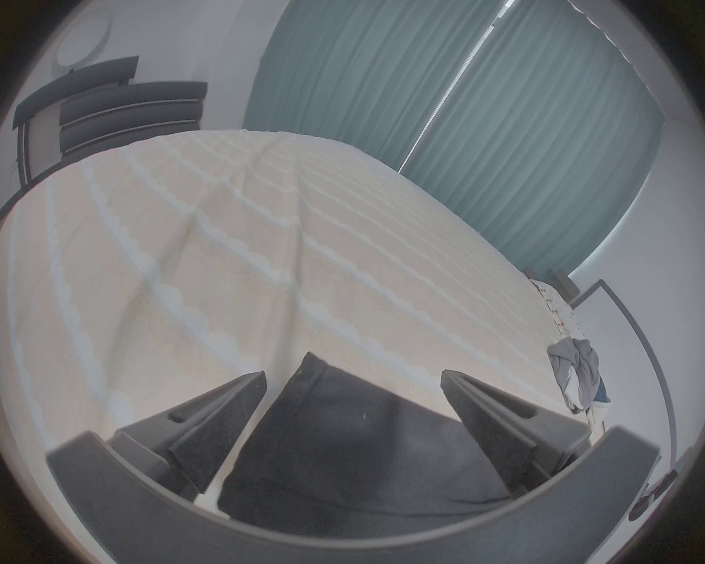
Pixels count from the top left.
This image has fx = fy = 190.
the spot at pixel column 518, row 206 behind the spot at pixel column 422, row 377 (depth): 90 cm
sensor-to-spot at pixel column 473, row 348 distance: 23 cm
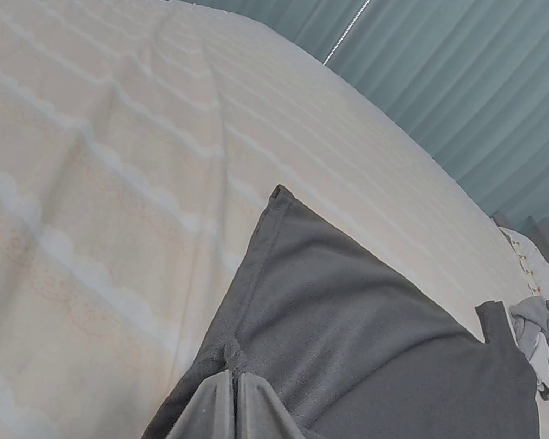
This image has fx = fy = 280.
the spot at pixel column 269, row 24 behind the spot at pixel column 129, row 412 (depth): 130 cm
sensor-to-spot at pixel column 393, row 110 distance: 144 cm
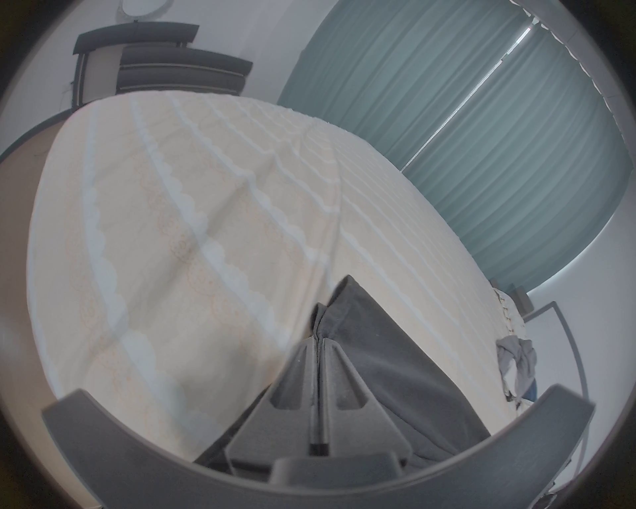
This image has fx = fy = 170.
the spot at pixel column 429, row 183 behind the spot at pixel column 411, row 290 (depth): 98 cm
sensor-to-spot at pixel column 349, row 203 distance: 27 cm
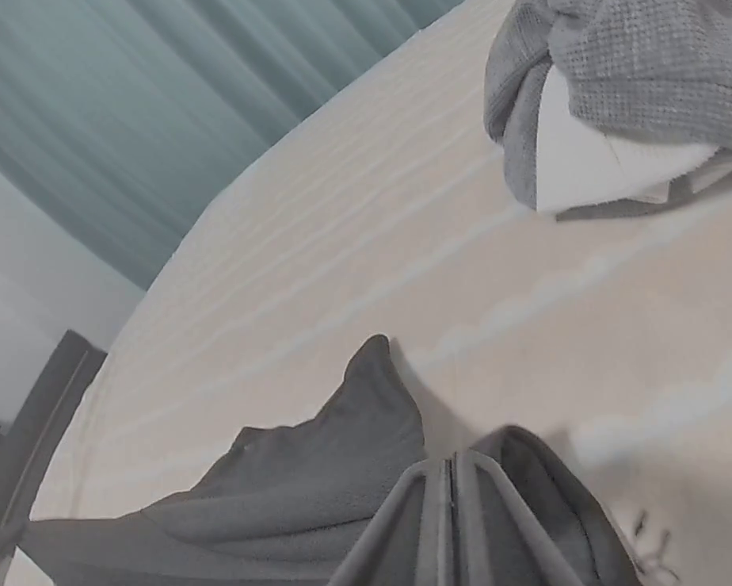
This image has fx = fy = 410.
the spot at pixel column 172, row 237 behind the spot at pixel column 514, row 240 (depth): 190 cm
sensor-to-spot at pixel column 468, row 105 distance: 40 cm
